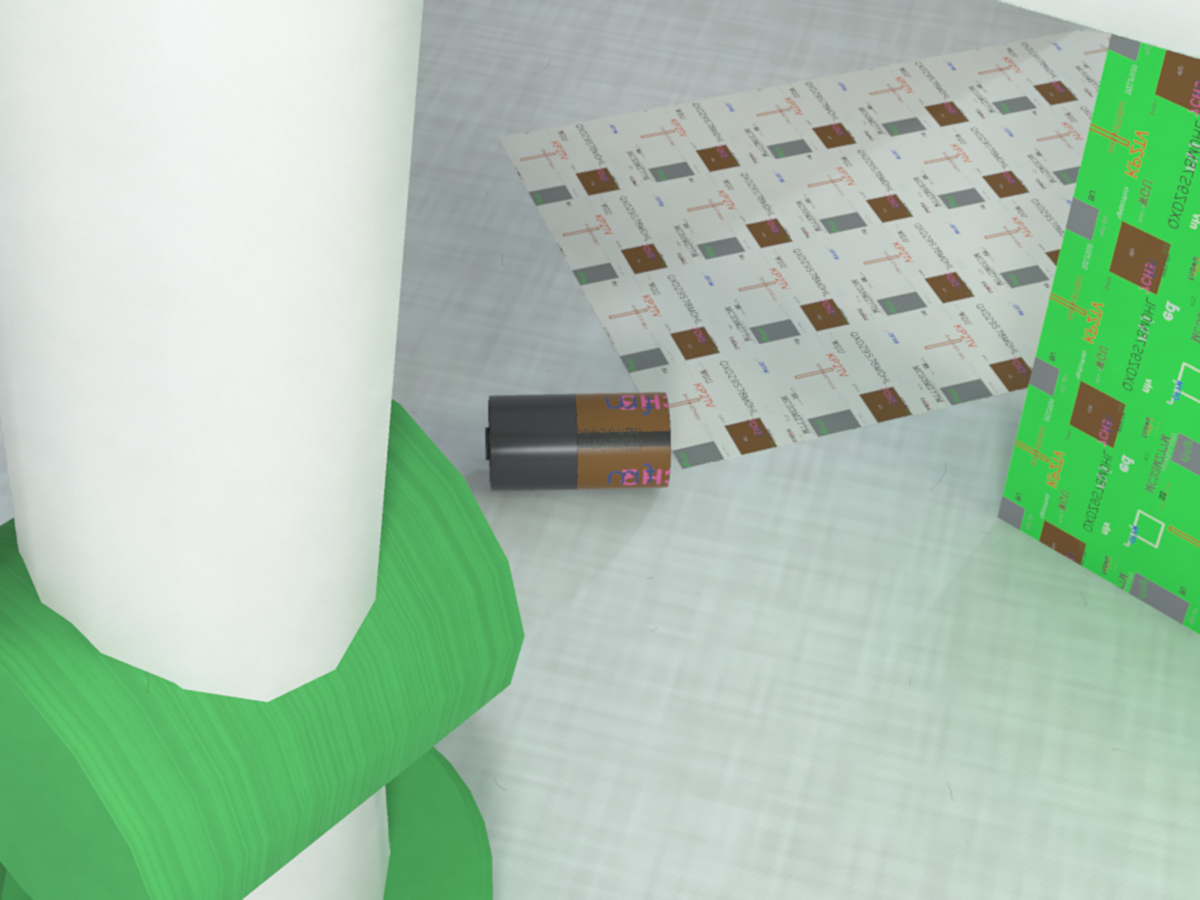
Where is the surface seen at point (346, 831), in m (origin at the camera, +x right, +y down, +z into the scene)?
(-0.062, 0.093, 0.494)

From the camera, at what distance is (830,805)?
23.85 inches

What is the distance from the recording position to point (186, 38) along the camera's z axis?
0.296 meters

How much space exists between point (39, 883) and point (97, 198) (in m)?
0.216

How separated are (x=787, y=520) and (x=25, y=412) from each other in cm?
36.1

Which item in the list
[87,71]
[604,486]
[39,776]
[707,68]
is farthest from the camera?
[707,68]

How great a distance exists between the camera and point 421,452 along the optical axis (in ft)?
1.527

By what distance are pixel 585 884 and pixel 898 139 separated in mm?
397

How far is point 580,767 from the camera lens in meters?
0.613

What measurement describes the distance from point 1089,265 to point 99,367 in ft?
1.153

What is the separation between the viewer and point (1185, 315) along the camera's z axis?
23.42 inches

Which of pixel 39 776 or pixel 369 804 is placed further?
pixel 369 804

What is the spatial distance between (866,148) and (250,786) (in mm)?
500

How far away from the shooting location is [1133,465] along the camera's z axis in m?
0.639

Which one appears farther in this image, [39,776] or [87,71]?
[39,776]

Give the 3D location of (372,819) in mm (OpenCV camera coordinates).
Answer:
(-57, 92, 506)

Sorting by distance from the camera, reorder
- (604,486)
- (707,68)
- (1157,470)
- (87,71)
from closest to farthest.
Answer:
1. (87,71)
2. (1157,470)
3. (604,486)
4. (707,68)

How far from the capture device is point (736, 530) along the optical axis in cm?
68.7

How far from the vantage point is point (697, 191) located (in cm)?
82.5

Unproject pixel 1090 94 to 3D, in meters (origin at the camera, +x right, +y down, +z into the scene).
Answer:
(0.215, -0.156, 0.885)

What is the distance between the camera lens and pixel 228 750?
42.6 cm

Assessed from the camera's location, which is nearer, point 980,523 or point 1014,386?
point 980,523

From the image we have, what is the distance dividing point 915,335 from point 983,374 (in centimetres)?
3.1
